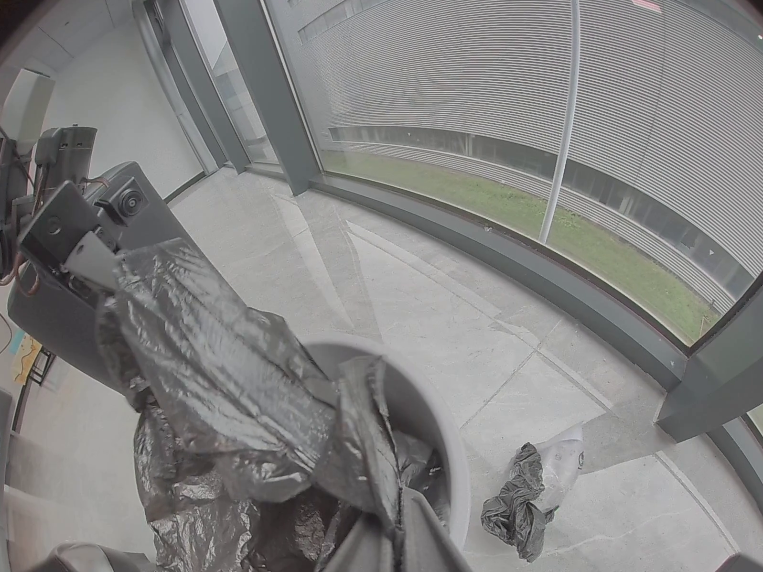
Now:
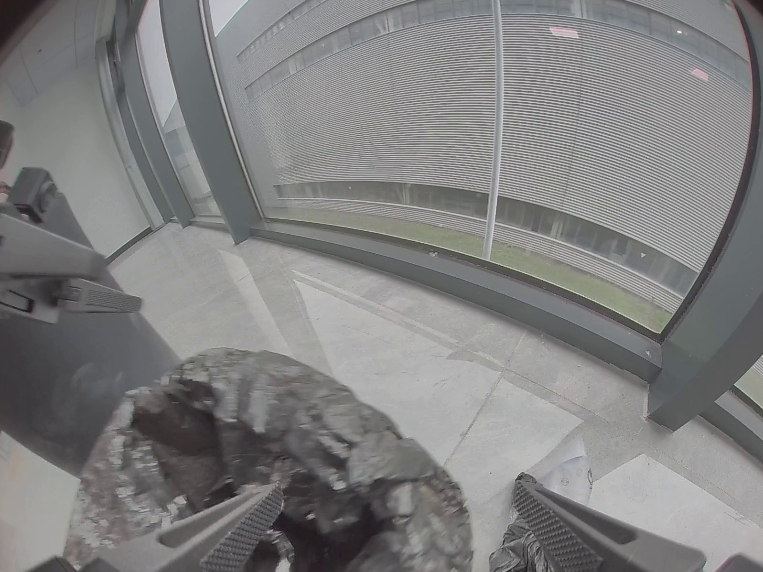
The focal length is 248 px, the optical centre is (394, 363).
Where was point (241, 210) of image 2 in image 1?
[300, 163]
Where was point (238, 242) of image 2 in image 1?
[296, 193]
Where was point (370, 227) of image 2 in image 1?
[429, 193]
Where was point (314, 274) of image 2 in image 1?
[371, 233]
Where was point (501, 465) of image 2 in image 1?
[513, 433]
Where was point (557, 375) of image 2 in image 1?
[582, 365]
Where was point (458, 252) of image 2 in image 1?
[512, 229]
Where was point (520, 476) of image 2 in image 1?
[525, 445]
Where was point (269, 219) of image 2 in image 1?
[328, 172]
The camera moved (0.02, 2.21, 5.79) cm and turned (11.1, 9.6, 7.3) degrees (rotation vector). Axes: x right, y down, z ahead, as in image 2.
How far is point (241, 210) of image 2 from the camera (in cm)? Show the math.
In image 1: (300, 163)
Lens distortion: too large to triangulate
Depth ~ 84.5 cm
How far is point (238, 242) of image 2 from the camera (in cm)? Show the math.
In image 1: (296, 193)
Lens distortion: too large to triangulate
Depth ~ 91.2 cm
